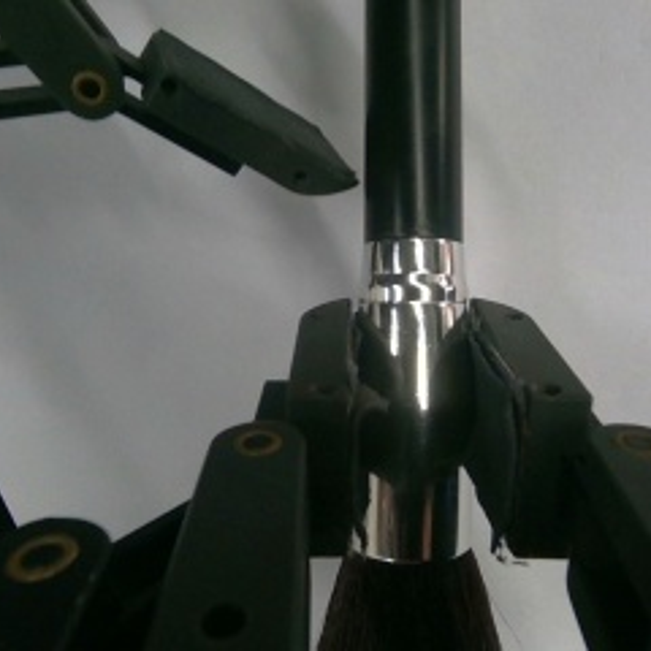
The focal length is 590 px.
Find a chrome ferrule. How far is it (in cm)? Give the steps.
Position in the image: (410, 305)
Edges: (411, 560), (416, 240)
Size in pixels = √((416 − 411)² + (560 − 240)²) = 320 px
Actual size ≈ 4.4 cm
Distance = focal length × actual size ÷ size in pixels = 590 × 4.4 ÷ 320 = 8.1 cm
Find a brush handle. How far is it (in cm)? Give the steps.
Position in the image: (432, 193)
Edges: (367, 120), (459, 120)
Size in pixels = 459 − 367 = 92 px
Actual size ≈ 1.3 cm
Distance = focal length × actual size ÷ size in pixels = 590 × 1.3 ÷ 92 = 8.3 cm
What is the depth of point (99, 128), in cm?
15.4
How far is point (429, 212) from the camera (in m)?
0.083
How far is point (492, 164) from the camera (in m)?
0.150
